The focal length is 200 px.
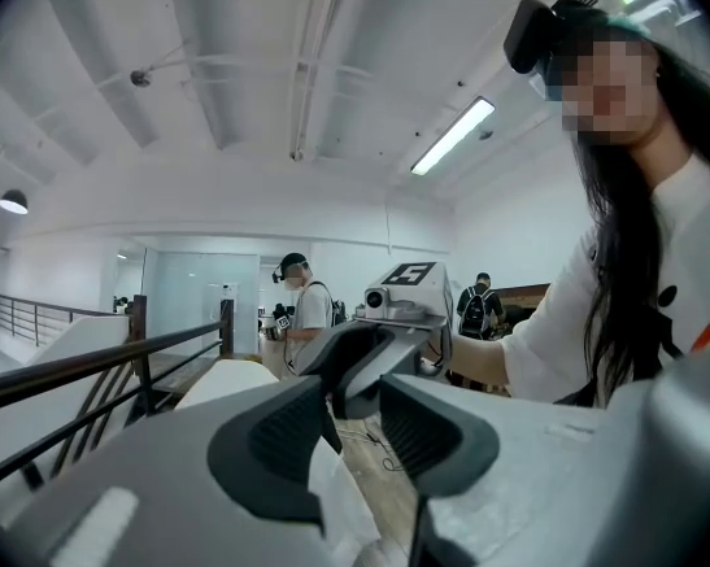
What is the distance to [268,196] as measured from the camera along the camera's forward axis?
2.541 meters

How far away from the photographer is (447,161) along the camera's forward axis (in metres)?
2.618

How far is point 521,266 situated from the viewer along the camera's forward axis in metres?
2.380

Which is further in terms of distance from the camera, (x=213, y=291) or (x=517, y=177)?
(x=213, y=291)

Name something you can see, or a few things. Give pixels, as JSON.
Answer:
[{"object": "cloth", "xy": [335, 518]}]

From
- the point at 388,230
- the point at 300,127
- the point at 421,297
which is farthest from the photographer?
the point at 388,230

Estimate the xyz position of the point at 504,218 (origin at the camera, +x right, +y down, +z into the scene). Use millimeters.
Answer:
(2312, -986, 2539)

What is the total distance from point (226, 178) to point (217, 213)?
1.916 ft

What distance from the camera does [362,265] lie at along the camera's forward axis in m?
3.013

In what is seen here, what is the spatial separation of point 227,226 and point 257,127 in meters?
1.457

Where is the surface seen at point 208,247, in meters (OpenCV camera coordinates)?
(-3.227, -0.791, 3.648)

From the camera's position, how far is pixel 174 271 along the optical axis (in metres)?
3.431

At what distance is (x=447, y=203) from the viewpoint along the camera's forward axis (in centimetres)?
343.9

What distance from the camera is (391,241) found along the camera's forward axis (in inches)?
119.31

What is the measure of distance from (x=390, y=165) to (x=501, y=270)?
8.082 feet

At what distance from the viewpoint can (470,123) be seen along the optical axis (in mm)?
1407

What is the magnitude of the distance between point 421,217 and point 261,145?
287.8cm

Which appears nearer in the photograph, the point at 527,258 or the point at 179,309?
the point at 527,258
